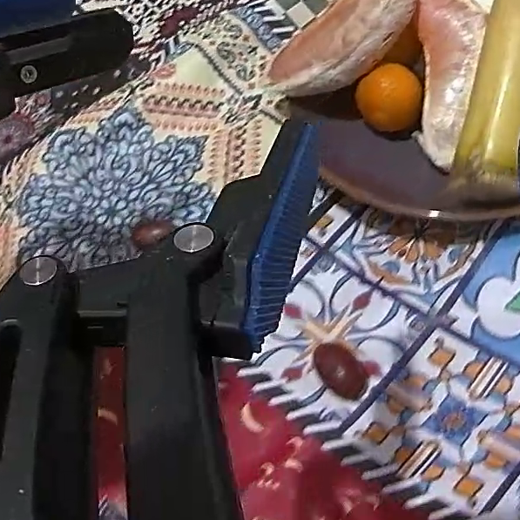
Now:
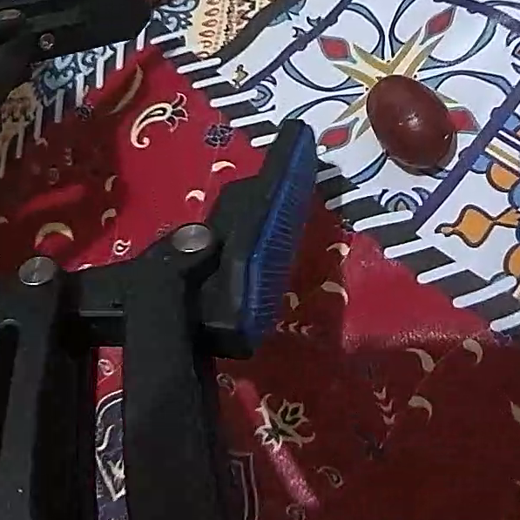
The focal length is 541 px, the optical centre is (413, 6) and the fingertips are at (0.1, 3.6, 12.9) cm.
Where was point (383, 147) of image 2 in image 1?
[322, 382]
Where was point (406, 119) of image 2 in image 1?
[336, 372]
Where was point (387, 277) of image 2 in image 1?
[324, 460]
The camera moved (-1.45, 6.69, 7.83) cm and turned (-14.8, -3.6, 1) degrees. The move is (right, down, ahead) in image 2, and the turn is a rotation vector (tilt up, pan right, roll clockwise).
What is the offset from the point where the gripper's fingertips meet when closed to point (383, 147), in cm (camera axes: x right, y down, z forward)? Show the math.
Match in image 1: (322, 382)
Lens distortion: too large to triangulate
Depth by eye ≈ 13.6 cm
Right of the camera = (x − centre x) × depth ÷ focal length = (383 − 413) × 13.6 ÷ 541 = -0.8 cm
Down from the camera = (y − centre y) × depth ÷ focal length = (147 − 6) × 13.6 ÷ 541 = 3.5 cm
From the fingertips = (right, down, depth) − fingertips = (-0.8, 3.5, 13.6) − (0.1, 3.6, 12.9) = (-0.9, -0.1, 0.7) cm
Between the fingers? maybe
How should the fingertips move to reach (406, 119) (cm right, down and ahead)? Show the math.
Match in image 1: (336, 372)
Lens distortion: too large to triangulate
Depth by eye ≈ 13.3 cm
Right of the camera = (x − centre x) × depth ÷ focal length = (406 − 413) × 13.3 ÷ 541 = -0.2 cm
Down from the camera = (y − centre y) × depth ÷ focal length = (119 − 6) × 13.3 ÷ 541 = 2.8 cm
From the fingertips = (right, down, depth) − fingertips = (-0.2, 2.8, 13.3) − (0.1, 3.6, 12.9) = (-0.3, -0.8, 0.4) cm
Between the fingers? maybe
